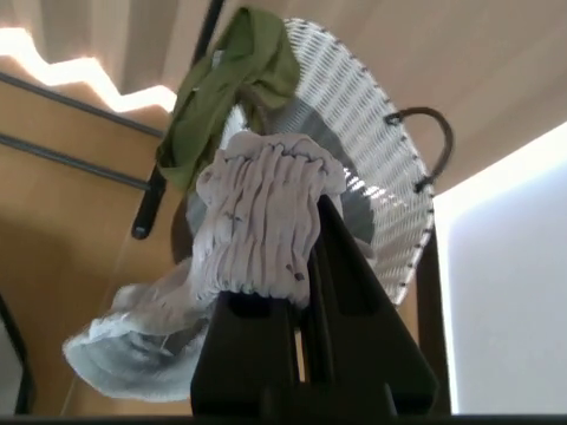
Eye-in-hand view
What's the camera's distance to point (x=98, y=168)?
0.817 metres
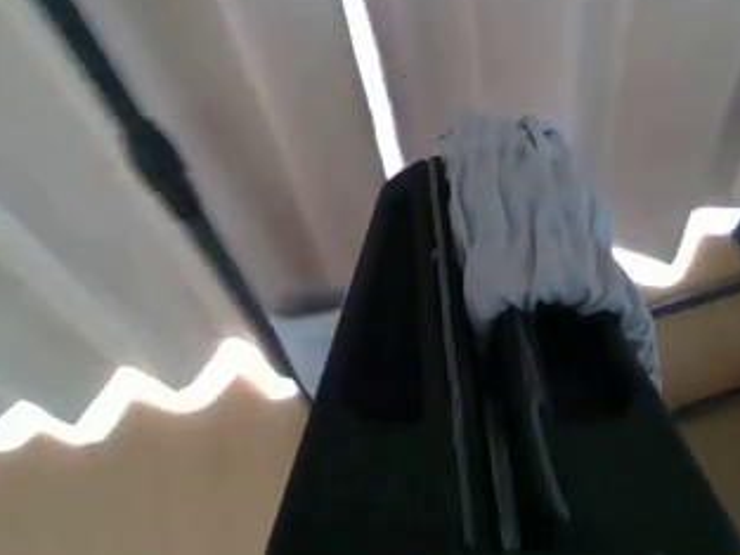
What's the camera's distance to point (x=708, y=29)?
0.796 metres
